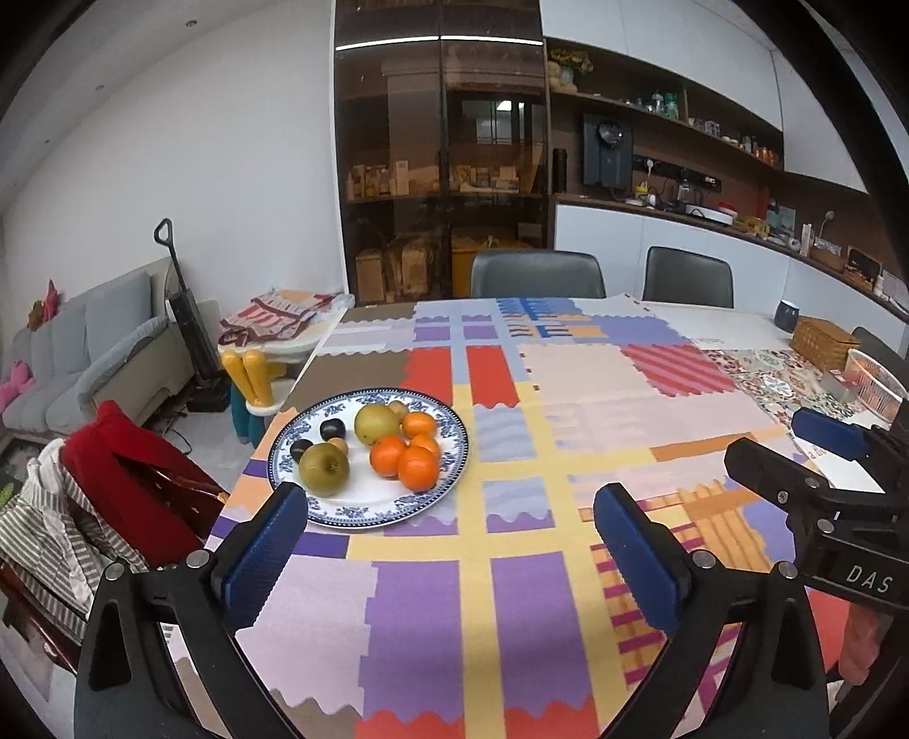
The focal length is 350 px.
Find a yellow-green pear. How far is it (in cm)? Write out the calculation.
Position in the image: (375, 424)
Endpoints: (354, 431), (394, 413)
Apparent span = √((394 - 354)² + (431 - 413)²) = 44 px
True span ≈ 4.6 cm
Depth = focal length × true span / apparent span = 350 × 4.6 / 44 = 36.6 cm
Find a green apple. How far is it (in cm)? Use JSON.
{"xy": [323, 466], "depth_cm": 29.1}
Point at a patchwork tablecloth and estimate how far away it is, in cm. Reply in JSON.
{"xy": [511, 568], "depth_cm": 24.6}
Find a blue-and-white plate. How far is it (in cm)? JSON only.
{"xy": [448, 472], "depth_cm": 32.3}
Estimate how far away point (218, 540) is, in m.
0.246
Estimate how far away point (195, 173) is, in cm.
123.1
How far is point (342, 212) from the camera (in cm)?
119.9
